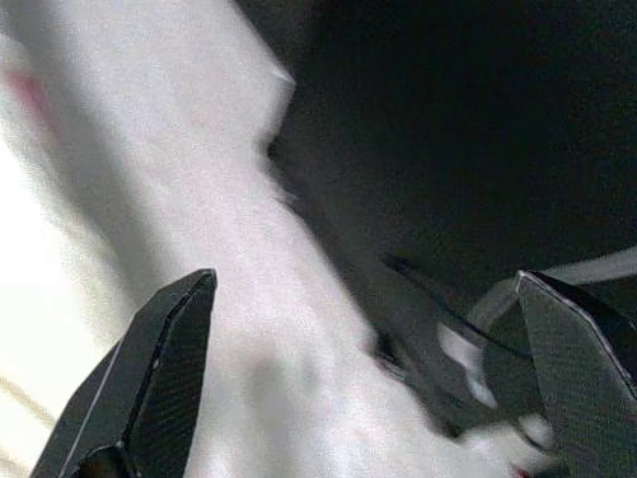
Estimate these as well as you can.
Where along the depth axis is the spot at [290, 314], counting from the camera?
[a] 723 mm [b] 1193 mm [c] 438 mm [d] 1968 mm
a
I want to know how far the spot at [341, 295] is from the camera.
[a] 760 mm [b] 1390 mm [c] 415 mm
a
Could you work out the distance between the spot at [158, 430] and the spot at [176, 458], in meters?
0.010 m
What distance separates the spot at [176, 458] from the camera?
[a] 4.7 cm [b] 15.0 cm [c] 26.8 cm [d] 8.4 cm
d
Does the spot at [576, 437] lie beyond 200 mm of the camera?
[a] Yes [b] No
b
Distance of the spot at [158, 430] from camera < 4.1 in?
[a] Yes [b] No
a
